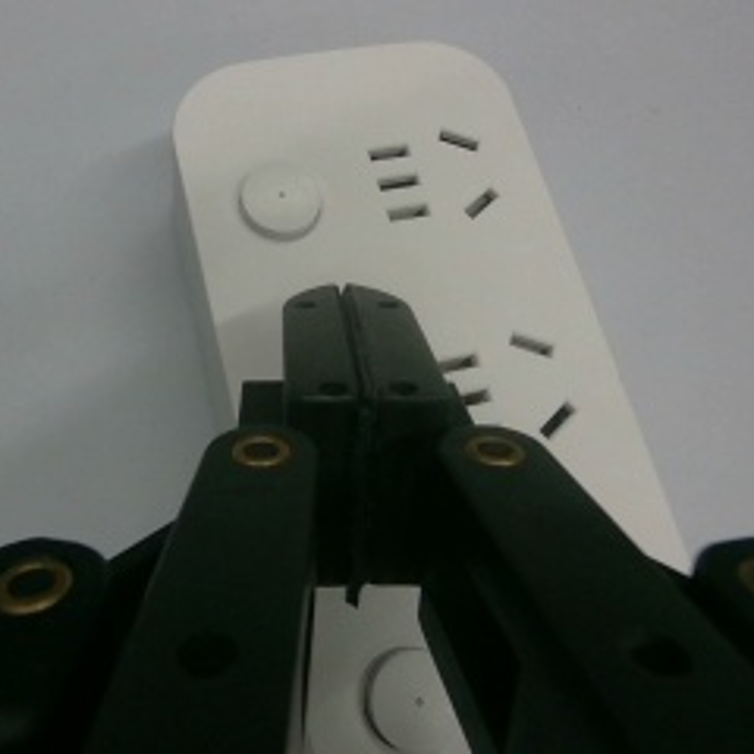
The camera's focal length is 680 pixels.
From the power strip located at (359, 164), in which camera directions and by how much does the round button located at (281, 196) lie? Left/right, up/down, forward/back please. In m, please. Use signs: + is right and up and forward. -0.015, -0.007, -0.005
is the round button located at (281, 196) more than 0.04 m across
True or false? False.
